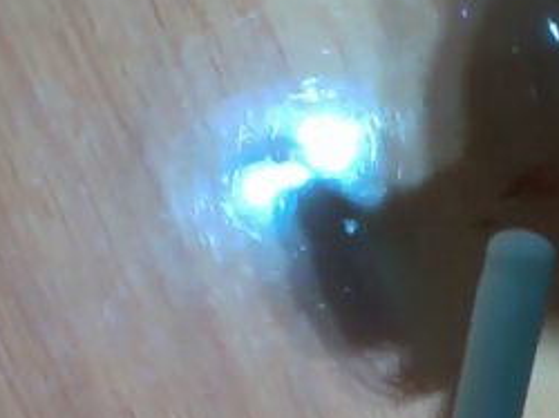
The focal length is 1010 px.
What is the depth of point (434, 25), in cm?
26.2
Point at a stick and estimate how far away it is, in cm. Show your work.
Position in the image: (495, 376)
Edges: (458, 380), (526, 394)
Apparent size = √((526 - 458)² + (394 - 380)²) = 69 px
Real size ≈ 1.5 cm
Distance = focal length · real size / apparent size = 1010 · 1.5 / 69 = 22.0 cm
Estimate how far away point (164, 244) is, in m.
0.28
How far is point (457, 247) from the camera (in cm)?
27.5
